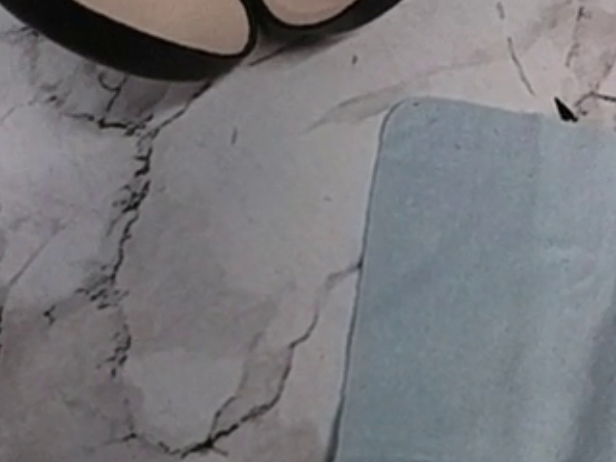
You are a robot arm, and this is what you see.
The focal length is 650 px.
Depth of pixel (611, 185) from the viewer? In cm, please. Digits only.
11.6

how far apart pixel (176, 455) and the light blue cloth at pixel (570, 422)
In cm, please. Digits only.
6.7

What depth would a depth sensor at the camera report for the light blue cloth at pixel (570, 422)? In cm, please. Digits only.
9.9

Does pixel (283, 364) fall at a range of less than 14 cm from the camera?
Yes

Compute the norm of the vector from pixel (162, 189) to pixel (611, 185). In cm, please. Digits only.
8.5

